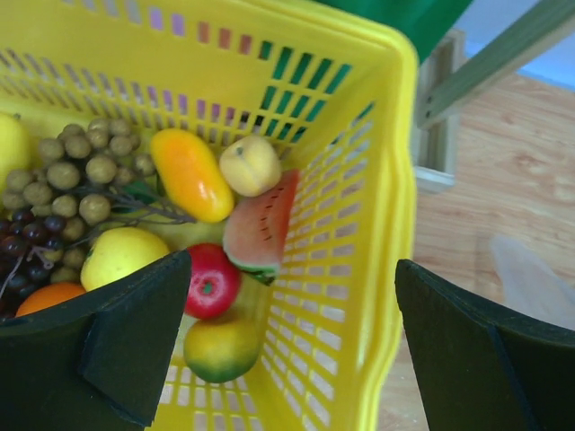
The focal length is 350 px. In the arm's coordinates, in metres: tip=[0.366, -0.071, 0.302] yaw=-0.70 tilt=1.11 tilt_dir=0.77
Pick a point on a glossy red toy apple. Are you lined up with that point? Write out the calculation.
Glossy red toy apple: pixel (216, 280)
Going straight down, the gripper lands at: (243, 284)
Offset right in the image ≈ -0.030 m
Offset up in the image ≈ 0.000 m
Image right, in the arm's axes = (cos(yaw), sin(yaw)) = (cos(-0.70), sin(-0.70)) = (0.765, -0.644)
Image up, in the arm's axes = (-sin(yaw), cos(yaw)) = (0.644, 0.765)
Move = offset right × image right + offset up × image up = -0.030 × (0.765, -0.644) + 0.000 × (0.644, 0.765) = (-0.023, 0.019) m
Target = tip + move = (0.366, -0.071) + (-0.023, 0.019) = (0.343, -0.052) m
Length of the move = √((-0.023)² + 0.019²) = 0.030 m
Lined up (within 0.02 m)? 0.030 ≥ 0.02, so no
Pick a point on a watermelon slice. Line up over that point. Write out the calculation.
Watermelon slice: pixel (256, 226)
Going straight down, the gripper lands at: (243, 284)
Offset right in the image ≈ 0.005 m
Offset up in the image ≈ 0.056 m
Image right, in the arm's axes = (cos(yaw), sin(yaw)) = (cos(-0.70), sin(-0.70)) = (0.765, -0.644)
Image up, in the arm's axes = (-sin(yaw), cos(yaw)) = (0.644, 0.765)
Move = offset right × image right + offset up × image up = 0.005 × (0.765, -0.644) + 0.056 × (0.644, 0.765) = (0.040, 0.040) m
Target = tip + move = (0.366, -0.071) + (0.040, 0.040) = (0.406, -0.031) m
Length of the move = √(0.040² + 0.040²) = 0.057 m
Lined up before moving (within 0.02 m)? 0.057 ≥ 0.02, so no
